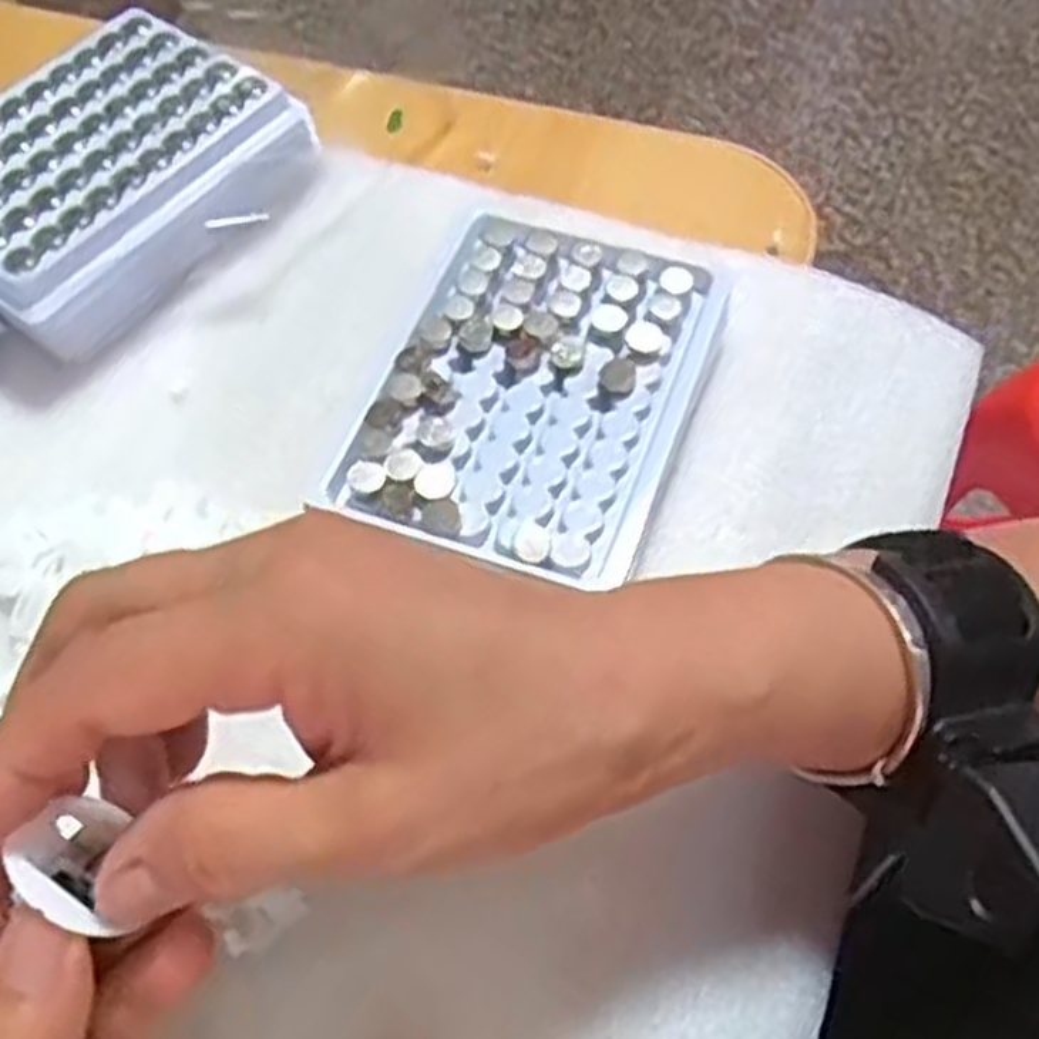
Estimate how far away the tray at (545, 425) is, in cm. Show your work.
Endpoints: (582, 238), (467, 556)
Real span ≈ 10.6 cm
Span in pixels = √((582 - 467)² + (556 - 238)²) = 338 px
Focal length ≈ 1100 px
Distance from the camera = focal length · real span / span in pixels = 1100 · 10.6 / 338 = 34.5 cm
